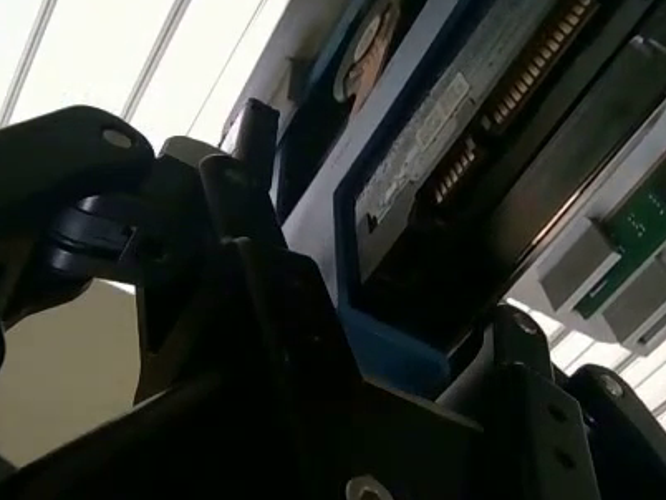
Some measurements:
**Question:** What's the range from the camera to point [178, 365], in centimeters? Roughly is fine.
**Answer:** Point [178, 365] sits about 10 cm away.

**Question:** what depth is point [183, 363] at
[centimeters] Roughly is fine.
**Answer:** 9 cm, roughly.

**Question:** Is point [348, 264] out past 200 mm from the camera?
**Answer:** No

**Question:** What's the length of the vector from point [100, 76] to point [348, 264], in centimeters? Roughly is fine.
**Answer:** Somewhere around 17 cm.

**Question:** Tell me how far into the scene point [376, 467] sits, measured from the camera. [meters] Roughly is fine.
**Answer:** The camera is 0.07 m from point [376, 467].

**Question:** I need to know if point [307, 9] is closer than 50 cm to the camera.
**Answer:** Yes

